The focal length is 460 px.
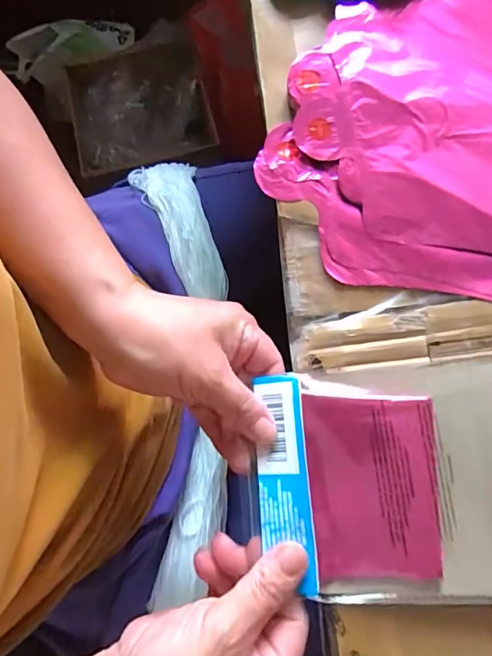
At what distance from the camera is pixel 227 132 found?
86.2cm

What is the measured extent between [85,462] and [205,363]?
0.370 feet

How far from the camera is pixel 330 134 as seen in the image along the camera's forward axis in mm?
287

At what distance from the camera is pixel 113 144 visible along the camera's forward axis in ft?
2.934

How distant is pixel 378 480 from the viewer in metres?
0.262

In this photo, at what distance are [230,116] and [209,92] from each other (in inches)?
2.47

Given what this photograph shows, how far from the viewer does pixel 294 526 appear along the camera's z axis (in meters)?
0.266

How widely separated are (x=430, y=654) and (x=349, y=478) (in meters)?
0.095

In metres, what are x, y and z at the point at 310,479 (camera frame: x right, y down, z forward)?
(0.037, 0.082, 0.269)

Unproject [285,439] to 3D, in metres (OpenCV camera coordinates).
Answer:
(0.023, 0.061, 0.274)

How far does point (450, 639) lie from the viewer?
26.3cm

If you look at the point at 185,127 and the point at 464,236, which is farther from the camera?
the point at 185,127

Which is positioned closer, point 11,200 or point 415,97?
point 11,200

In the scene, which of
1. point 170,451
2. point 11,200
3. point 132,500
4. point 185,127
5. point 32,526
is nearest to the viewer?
point 11,200

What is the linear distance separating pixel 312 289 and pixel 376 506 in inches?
4.97

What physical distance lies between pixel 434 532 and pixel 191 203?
0.349m

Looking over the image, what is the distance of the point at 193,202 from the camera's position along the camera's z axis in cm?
46.2

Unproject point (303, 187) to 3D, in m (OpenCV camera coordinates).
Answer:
(0.038, -0.095, 0.291)

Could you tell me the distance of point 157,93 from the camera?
31.24 inches

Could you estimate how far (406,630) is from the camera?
0.265 metres

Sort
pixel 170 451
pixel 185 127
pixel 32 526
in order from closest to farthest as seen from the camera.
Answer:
pixel 32 526, pixel 170 451, pixel 185 127

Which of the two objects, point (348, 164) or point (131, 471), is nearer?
point (348, 164)

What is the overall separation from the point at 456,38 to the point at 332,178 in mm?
142
